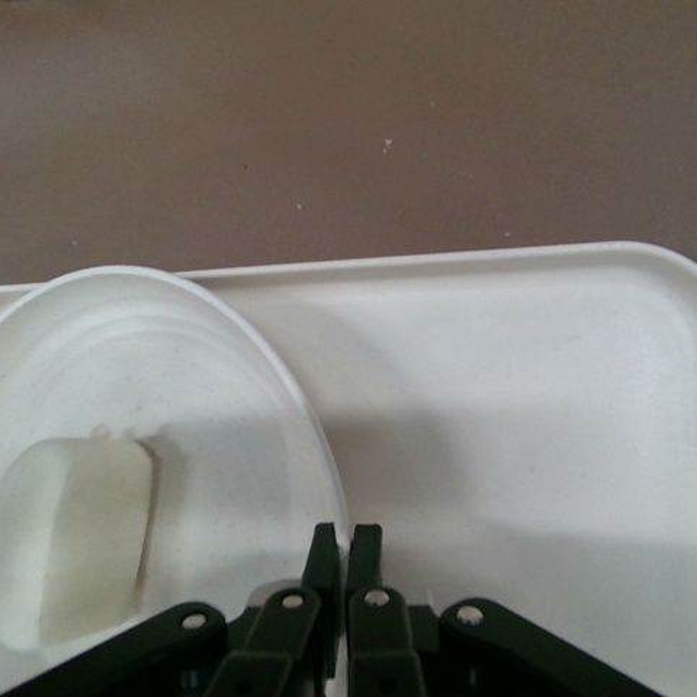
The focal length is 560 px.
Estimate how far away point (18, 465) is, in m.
0.180
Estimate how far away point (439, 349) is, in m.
0.186
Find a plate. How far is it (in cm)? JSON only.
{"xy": [108, 362], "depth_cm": 19.4}
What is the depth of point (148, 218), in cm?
22.9
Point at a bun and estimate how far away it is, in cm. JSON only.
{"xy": [70, 537], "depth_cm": 16.7}
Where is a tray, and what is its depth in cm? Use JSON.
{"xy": [542, 436], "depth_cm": 17.4}
